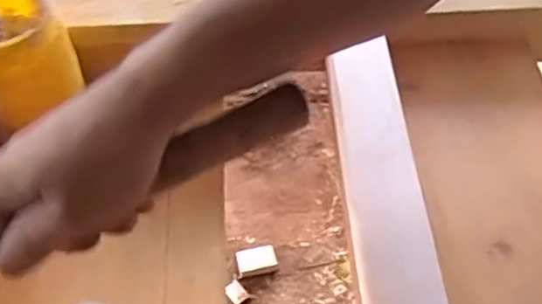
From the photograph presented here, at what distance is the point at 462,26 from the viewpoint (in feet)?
1.975

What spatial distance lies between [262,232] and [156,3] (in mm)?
933

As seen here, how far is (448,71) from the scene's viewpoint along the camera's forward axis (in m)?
0.603

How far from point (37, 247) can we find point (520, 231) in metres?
0.368

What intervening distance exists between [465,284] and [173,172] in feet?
0.799

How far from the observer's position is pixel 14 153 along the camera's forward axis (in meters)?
0.329

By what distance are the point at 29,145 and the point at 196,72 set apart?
3.93 inches

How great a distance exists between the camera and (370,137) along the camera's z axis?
0.504 meters

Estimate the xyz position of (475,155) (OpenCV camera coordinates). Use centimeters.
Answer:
(17.6, 0.2, 54.6)

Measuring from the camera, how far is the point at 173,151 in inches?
14.60

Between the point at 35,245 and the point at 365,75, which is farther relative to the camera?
the point at 365,75

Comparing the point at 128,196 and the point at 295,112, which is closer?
the point at 128,196

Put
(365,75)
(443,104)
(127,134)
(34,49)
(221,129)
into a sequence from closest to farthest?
(127,134)
(221,129)
(34,49)
(365,75)
(443,104)

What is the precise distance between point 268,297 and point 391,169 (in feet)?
3.135

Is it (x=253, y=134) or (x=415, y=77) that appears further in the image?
(x=415, y=77)

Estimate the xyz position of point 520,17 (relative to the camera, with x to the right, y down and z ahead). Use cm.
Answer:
(23.7, -12.8, 60.5)

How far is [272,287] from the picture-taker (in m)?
1.395

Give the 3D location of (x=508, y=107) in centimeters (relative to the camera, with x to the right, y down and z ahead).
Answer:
(21.9, -4.1, 58.8)

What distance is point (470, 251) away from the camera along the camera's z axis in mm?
491

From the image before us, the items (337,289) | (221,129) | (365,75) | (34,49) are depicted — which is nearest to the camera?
(221,129)

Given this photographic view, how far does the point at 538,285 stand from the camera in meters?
0.479

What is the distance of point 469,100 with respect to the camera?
1.925 feet

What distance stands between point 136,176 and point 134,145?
0.018m
